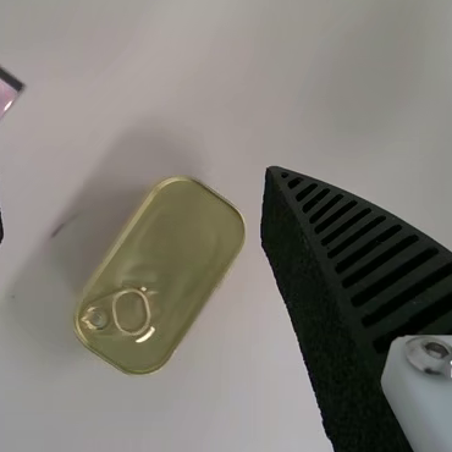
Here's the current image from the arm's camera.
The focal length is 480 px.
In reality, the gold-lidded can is 6 cm wide.
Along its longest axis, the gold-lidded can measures 11 cm.
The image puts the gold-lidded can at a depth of 26 cm.
